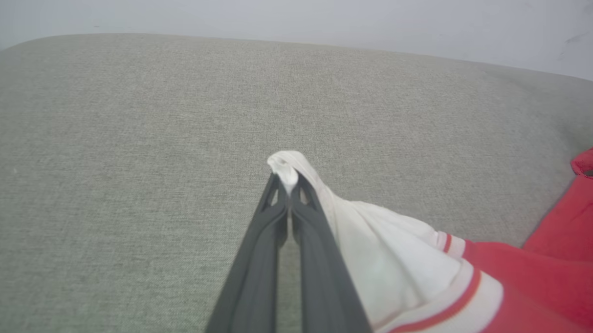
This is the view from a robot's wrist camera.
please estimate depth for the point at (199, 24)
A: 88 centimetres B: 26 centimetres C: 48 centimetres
C
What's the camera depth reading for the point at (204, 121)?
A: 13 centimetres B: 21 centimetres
B
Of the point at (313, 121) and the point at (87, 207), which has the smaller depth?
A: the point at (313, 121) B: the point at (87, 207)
B
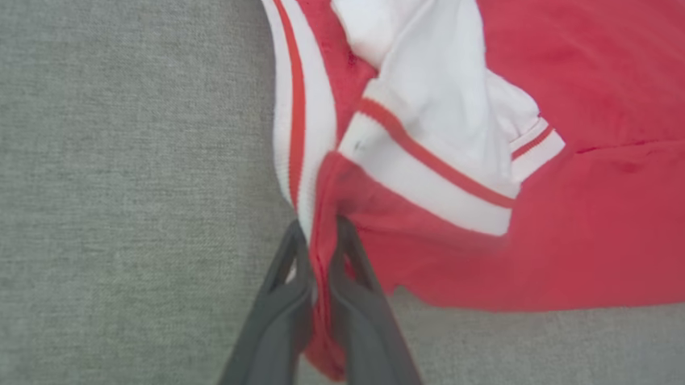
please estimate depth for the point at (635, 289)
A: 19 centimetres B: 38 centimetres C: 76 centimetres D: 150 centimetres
A
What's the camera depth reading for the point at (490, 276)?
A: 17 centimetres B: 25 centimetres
A
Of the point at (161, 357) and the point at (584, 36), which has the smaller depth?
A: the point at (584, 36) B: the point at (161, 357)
B
